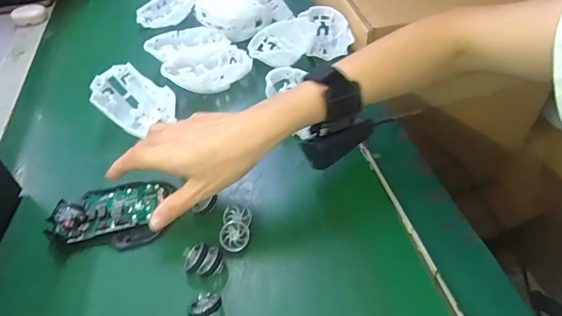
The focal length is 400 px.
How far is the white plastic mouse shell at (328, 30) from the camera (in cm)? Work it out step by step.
Endpoints: (319, 5), (332, 60)
Real size ≈ 7.9 cm
Apparent size = √((332 − 319)² + (60 − 5)²) = 57 px
Distance = focal length × real size ÷ apparent size = 400 × 7.9 ÷ 57 = 55.4 cm
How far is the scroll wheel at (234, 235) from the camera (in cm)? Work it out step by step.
Endpoints: (234, 220), (234, 253)
Real size ≈ 2.9 cm
Apparent size = 253 − 220 = 33 px
Distance = focal length × real size ÷ apparent size = 400 × 2.9 ÷ 33 = 35.2 cm
